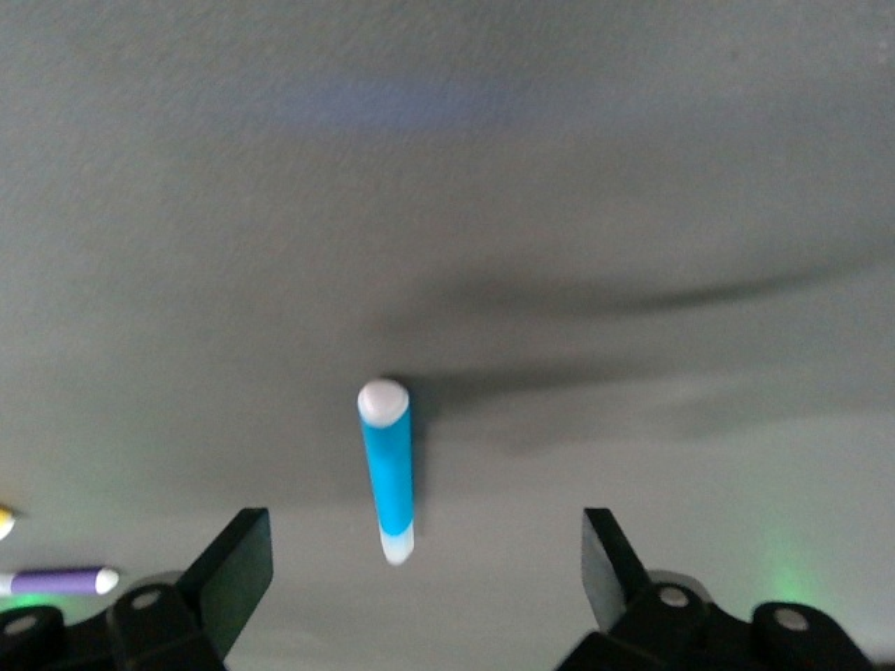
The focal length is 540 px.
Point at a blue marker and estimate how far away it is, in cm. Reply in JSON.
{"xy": [383, 401], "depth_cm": 15.8}
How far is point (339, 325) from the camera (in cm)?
14.5
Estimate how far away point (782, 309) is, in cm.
12.7
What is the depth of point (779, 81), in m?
0.088
